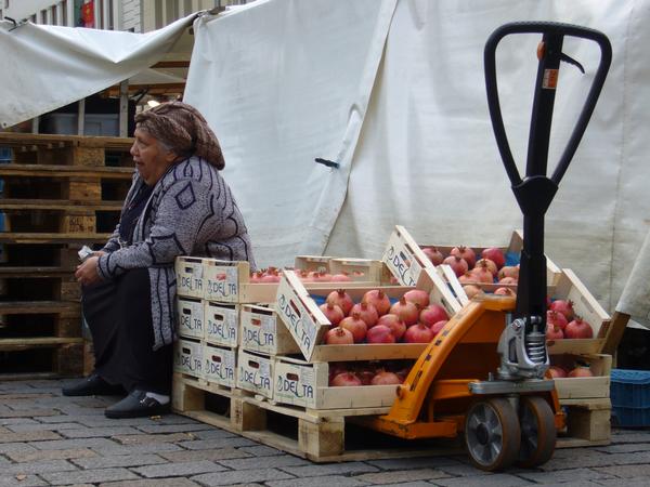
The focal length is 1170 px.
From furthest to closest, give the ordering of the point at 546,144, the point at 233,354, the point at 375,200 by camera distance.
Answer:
the point at 375,200 → the point at 233,354 → the point at 546,144

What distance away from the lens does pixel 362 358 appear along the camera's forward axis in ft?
16.4

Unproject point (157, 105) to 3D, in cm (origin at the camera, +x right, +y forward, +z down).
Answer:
(-95, 664, -79)

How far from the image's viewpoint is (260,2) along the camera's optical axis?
9328mm

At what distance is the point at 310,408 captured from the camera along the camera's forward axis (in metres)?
4.91

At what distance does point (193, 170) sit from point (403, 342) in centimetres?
172

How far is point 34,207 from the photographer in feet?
25.5

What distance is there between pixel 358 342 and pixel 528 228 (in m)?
0.92

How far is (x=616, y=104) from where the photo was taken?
6508mm

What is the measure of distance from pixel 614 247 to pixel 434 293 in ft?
5.11

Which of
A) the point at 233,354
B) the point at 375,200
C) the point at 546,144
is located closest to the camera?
the point at 546,144

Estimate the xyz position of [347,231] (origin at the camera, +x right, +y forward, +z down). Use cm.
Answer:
(16, 821, -9)

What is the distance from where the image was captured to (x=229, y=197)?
6.37 metres

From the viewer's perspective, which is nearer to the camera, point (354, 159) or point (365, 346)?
point (365, 346)

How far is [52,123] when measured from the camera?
30.8 ft

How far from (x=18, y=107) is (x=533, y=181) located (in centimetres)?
547

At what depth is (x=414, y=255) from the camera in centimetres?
573

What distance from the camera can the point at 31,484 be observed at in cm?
442

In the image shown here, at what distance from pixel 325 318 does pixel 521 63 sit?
283 cm

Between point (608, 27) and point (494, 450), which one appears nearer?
point (494, 450)

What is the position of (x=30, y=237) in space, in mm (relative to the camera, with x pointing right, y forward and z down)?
(-1932, 7660, -39)

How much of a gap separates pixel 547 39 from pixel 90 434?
9.08 feet

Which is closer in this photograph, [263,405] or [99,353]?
[263,405]
